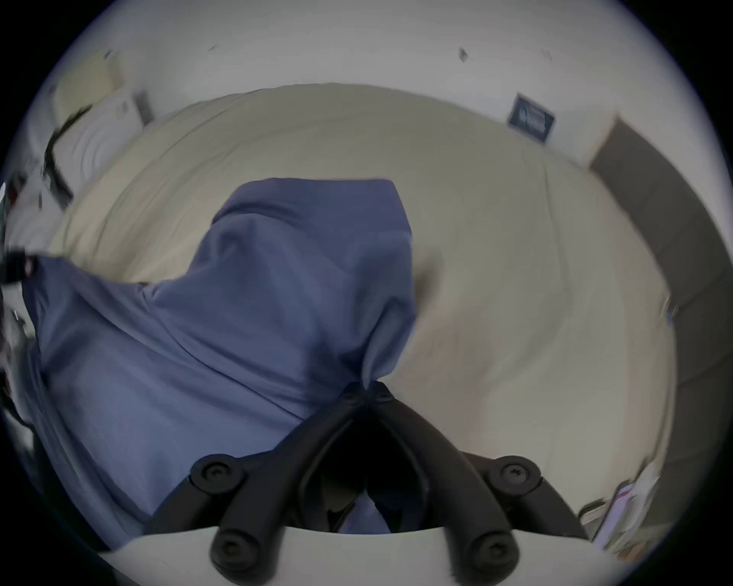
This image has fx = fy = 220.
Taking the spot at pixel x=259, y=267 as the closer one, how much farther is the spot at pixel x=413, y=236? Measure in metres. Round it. 0.03
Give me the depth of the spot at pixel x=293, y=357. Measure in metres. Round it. 0.11
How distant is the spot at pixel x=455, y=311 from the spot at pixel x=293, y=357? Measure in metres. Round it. 0.10
